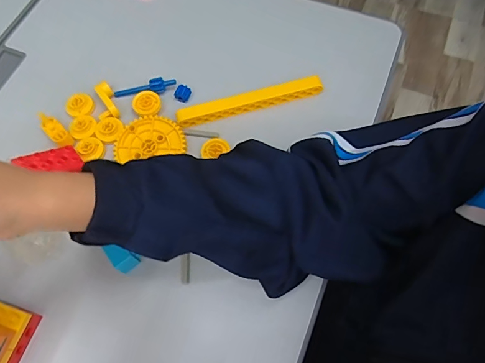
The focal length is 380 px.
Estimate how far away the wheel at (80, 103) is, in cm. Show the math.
Edges: (65, 105), (94, 105)
Physical span ≈ 3.5 cm
Apparent span = 94 - 65 = 29 px
Depth = focal length · physical span / apparent span = 380 · 3.5 / 29 = 45.9 cm
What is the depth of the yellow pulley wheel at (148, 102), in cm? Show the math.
Edges: (131, 103), (161, 103)
Physical span ≈ 3.5 cm
Apparent span = 161 - 131 = 30 px
Depth = focal length · physical span / apparent span = 380 · 3.5 / 30 = 44.3 cm
